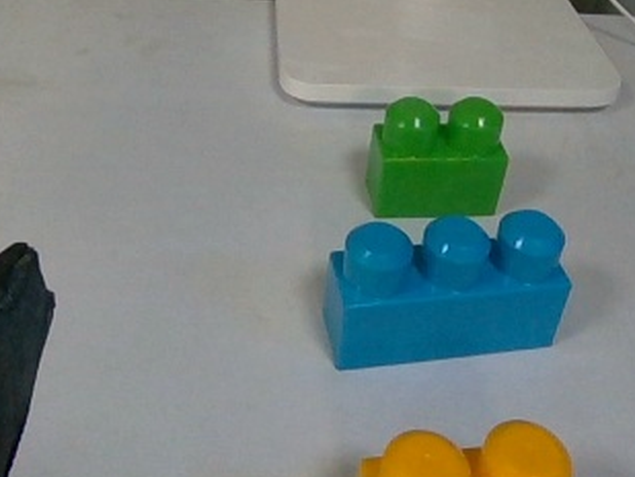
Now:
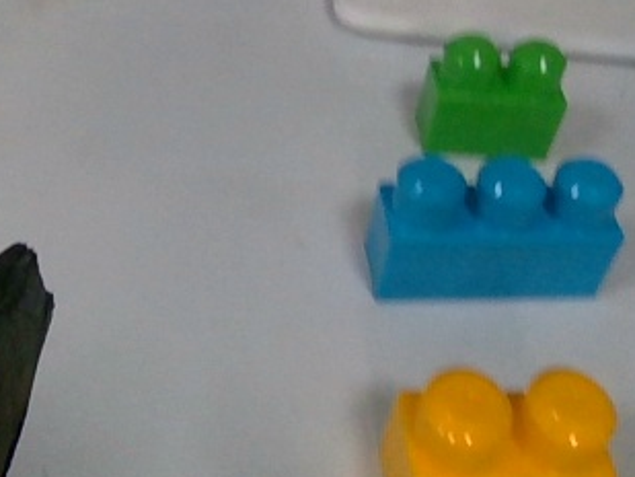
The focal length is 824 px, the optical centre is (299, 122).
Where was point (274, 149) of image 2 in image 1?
[229, 226]
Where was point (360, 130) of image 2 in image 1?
[312, 200]
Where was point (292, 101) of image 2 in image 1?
[244, 178]
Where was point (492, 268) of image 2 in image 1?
[446, 326]
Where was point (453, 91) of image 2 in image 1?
[397, 155]
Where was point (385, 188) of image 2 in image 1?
[335, 256]
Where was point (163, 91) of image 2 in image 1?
[117, 178]
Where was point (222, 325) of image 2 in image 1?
[187, 409]
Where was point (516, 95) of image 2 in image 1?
[459, 153]
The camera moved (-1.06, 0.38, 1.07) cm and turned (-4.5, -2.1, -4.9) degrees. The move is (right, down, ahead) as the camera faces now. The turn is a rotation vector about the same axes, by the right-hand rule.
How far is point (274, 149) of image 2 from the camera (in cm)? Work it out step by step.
Same point in image 1: (229, 226)
Lens distortion: small
Without the rotation = (229, 226) rotated by (4.5, 2.1, 4.9) degrees = (254, 156)
Parallax in x = 254 - 274 = -20 px
Pixels from centre = 254 - 299 = -45 px
Depth = (focal length · move right - pixels from centre · move ahead) / parallax = (824 · (-1.06) - (-45) · 1.07) / (-20) = (-873.44 - (-48.15)) / (-20) = -825.29 / (-20) = 41.3 cm
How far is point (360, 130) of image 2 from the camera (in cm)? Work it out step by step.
Same point in image 1: (312, 200)
Lens distortion: small
Without the rotation = (312, 200) rotated by (4.5, 2.1, 4.9) degrees = (338, 137)
Parallax in x = 338 - 360 = -22 px
Pixels from centre = 338 - 299 = 39 px
Depth = (focal length · move right - pixels from centre · move ahead) / parallax = (824 · (-1.06) - 39 · 1.07) / (-22) = (-873.44 - 41.73) / (-22) = -915.17 / (-22) = 41.6 cm
